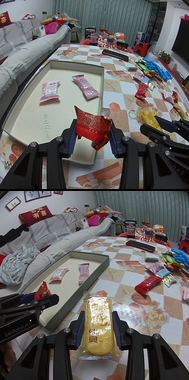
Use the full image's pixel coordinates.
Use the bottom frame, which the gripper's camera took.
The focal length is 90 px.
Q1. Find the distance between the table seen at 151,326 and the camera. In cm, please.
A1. Roughly 14.4 cm from the viewpoint.

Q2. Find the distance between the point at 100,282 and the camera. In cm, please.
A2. Roughly 26.1 cm from the viewpoint.

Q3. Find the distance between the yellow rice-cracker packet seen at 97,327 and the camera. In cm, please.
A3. Roughly 9.5 cm from the viewpoint.

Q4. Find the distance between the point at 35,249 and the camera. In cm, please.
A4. Roughly 102.2 cm from the viewpoint.

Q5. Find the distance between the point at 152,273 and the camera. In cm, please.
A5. Roughly 24.6 cm from the viewpoint.

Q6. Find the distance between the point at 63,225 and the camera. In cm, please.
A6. Roughly 144.9 cm from the viewpoint.

